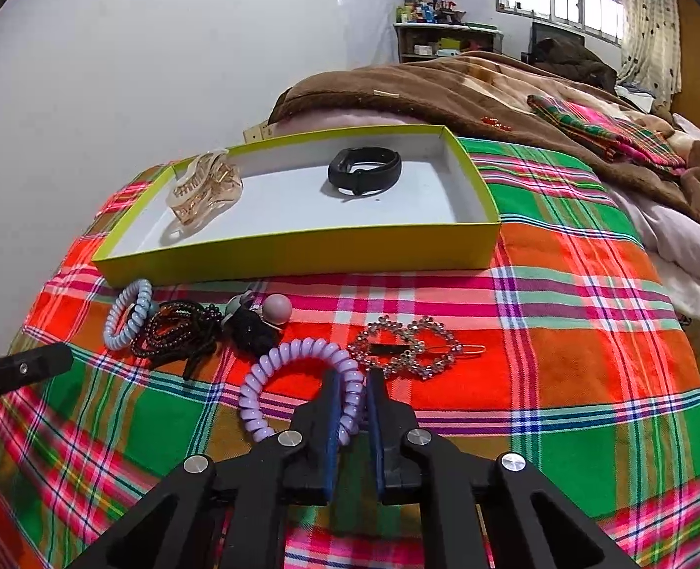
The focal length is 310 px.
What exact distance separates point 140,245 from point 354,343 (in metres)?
0.221

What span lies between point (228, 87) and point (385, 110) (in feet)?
2.806

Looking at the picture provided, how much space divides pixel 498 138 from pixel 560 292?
318 mm

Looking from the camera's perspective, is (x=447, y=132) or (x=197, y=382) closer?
(x=197, y=382)

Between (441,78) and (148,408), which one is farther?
(441,78)

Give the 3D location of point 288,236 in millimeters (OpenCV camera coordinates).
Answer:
(-31, -24, 150)

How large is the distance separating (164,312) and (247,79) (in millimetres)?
1176

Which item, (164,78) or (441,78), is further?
(164,78)

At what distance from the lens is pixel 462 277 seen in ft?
0.521

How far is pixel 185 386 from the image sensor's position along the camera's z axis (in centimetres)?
13.3

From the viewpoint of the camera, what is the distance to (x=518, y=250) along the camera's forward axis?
168 mm

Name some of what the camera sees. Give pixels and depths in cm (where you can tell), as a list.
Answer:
- yellow-green box (303, 252): 15.9 cm
- purple spiral hair tie (298, 391)
- plaid bedsheet (576, 366): 11.2 cm
- black wristband (365, 170)
- rhinestone hair clip (410, 349): 13.4 cm

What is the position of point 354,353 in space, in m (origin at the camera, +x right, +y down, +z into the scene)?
(0.002, 0.031, 0.137)

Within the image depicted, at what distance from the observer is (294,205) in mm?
224

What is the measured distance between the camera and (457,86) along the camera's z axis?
484 mm

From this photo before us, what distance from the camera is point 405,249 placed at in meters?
0.154

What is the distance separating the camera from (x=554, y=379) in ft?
0.365

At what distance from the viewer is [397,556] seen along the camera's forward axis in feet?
0.250
